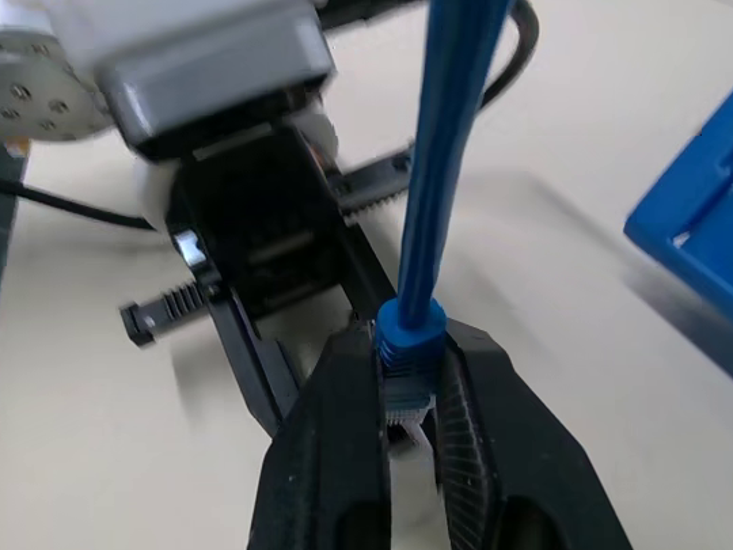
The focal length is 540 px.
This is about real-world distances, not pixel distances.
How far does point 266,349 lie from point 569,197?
147 mm

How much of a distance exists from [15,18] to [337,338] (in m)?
0.147

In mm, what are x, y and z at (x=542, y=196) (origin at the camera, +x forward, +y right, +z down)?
(222, 72, -32)

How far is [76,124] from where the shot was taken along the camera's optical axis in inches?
7.47

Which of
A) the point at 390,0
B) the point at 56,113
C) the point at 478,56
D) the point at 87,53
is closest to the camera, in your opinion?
the point at 478,56

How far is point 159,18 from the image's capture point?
0.298ft

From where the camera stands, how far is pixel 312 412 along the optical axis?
69 mm

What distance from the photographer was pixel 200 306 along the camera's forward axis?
14.9 centimetres

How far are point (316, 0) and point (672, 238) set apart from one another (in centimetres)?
11.6

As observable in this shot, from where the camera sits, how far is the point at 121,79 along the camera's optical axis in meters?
0.093

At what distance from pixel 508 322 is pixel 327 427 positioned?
5.16 inches

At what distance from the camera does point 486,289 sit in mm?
196

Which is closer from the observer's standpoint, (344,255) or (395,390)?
(395,390)

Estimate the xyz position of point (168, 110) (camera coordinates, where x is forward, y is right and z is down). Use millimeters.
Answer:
(95, -35, -29)

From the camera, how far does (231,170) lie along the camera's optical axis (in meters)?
0.138

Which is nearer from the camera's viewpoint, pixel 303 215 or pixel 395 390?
pixel 395 390

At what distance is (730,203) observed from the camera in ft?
0.480
